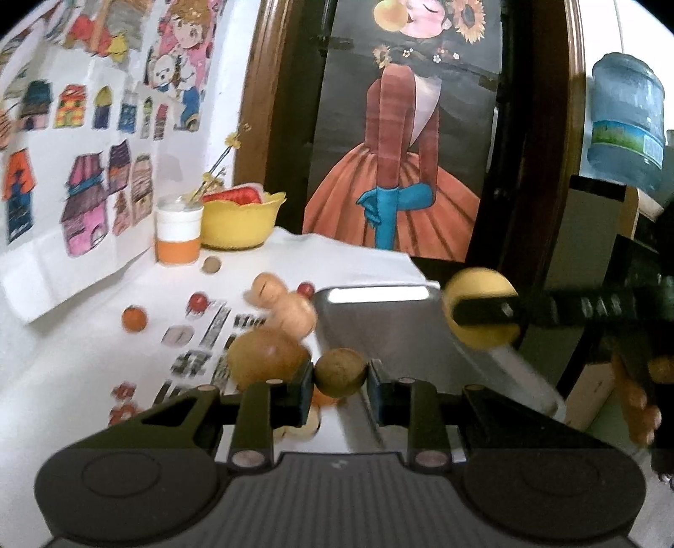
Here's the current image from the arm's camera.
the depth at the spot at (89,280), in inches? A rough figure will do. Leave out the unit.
11

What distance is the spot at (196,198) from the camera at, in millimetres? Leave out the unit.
467

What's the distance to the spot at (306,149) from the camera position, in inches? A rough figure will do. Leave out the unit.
34

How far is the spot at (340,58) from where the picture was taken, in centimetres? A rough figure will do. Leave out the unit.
76

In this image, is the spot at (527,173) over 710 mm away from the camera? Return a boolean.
True

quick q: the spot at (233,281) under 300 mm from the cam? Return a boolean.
False

